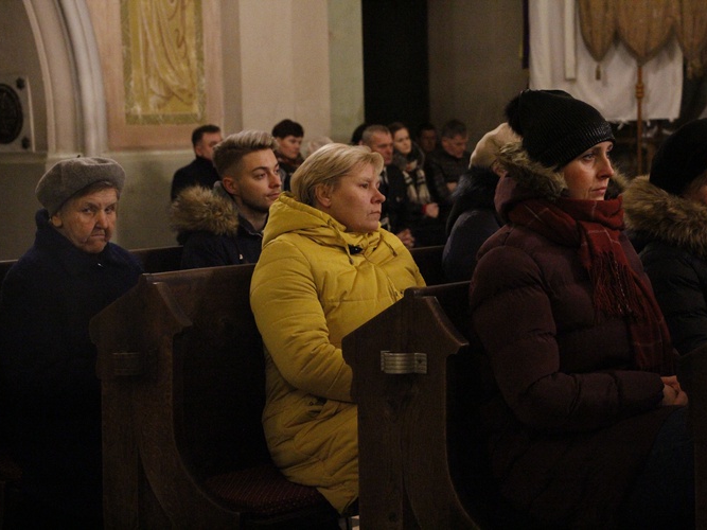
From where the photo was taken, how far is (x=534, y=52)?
14.7 m

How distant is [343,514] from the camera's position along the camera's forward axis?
5.14m

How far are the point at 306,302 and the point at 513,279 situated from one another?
37.8 inches

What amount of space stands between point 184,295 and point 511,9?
11.4 m

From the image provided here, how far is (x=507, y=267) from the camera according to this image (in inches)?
169

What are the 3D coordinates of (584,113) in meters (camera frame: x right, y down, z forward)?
(0.56, -0.37, 4.52)

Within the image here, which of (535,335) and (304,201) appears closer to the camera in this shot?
(535,335)

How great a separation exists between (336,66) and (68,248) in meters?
9.49

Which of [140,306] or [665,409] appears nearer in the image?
[665,409]

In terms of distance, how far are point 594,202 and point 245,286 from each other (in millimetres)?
1419

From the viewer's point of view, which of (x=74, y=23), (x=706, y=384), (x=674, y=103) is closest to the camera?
(x=706, y=384)

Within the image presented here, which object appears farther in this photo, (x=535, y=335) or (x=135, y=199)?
(x=135, y=199)

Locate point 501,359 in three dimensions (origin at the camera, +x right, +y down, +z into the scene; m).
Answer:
(0.34, 0.22, 4.27)

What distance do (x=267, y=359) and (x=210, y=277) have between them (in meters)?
0.29

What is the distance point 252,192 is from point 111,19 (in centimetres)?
487

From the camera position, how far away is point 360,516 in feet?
15.6

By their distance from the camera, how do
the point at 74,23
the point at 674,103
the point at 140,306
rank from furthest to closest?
the point at 674,103 > the point at 74,23 > the point at 140,306

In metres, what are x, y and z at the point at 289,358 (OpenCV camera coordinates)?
(-0.17, 0.25, 5.05)

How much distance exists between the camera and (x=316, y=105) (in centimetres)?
1410

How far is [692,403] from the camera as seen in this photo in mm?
4048

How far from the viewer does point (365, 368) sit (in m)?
4.67

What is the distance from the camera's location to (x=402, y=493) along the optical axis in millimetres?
4625

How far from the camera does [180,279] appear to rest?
17.5 ft
